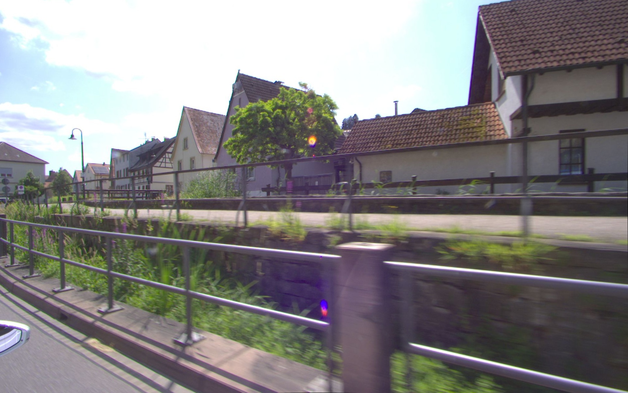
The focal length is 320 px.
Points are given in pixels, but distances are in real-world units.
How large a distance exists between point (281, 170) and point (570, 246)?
21330mm

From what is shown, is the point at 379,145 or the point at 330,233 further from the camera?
the point at 379,145

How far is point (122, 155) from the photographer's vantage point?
64864mm

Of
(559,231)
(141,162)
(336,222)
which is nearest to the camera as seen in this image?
(559,231)

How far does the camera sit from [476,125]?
41.0ft

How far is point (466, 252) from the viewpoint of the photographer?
10.3 ft

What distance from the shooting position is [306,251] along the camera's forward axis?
4355mm

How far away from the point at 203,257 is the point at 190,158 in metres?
38.1

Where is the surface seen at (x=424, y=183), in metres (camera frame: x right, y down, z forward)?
(3.84, -0.63, 11.24)

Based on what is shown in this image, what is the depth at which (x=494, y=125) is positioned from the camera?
477 inches

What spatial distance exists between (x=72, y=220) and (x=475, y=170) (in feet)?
45.9

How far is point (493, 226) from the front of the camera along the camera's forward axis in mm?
3912

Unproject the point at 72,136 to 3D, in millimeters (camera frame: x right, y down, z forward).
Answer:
(-17018, -4443, 22584)

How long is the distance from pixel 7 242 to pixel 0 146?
73.3 meters

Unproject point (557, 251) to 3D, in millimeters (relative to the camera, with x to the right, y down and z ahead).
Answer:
(2091, 404, 2763)

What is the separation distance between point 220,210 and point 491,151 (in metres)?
9.89

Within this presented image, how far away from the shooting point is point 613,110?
9.85m

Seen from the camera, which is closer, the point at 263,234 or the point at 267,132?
the point at 263,234

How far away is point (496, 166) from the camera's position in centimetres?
1191

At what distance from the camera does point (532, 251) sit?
2.79m

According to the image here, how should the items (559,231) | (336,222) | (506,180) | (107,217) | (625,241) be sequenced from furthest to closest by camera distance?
1. (506,180)
2. (107,217)
3. (336,222)
4. (559,231)
5. (625,241)

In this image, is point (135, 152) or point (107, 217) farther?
point (135, 152)

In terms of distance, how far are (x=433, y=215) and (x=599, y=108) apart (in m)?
7.96
